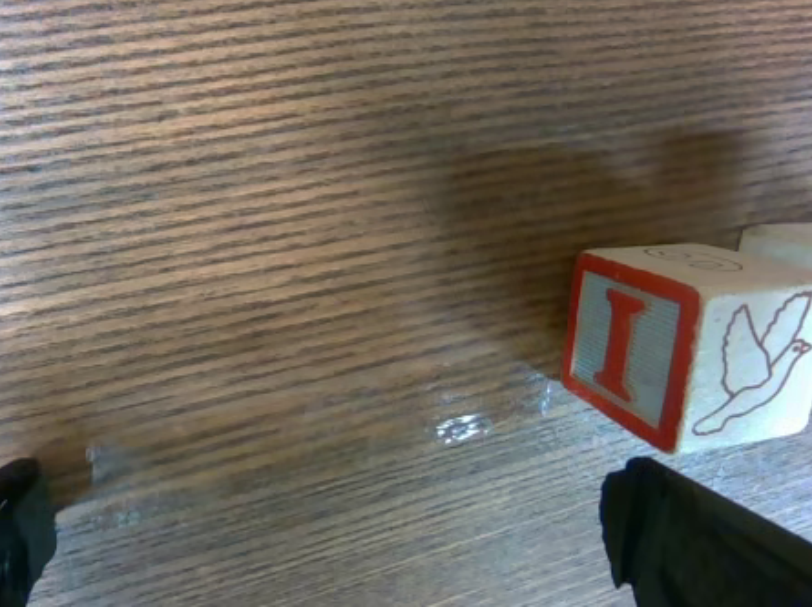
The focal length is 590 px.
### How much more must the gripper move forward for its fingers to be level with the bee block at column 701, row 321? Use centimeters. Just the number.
0.8

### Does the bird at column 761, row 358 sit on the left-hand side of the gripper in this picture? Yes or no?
no

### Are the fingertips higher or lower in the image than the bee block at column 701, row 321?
lower

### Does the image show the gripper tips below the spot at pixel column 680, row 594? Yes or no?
no

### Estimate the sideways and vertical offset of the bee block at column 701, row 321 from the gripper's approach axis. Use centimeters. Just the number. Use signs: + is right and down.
(5.7, -2.6)

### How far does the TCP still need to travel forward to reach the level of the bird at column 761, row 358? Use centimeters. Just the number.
1.0

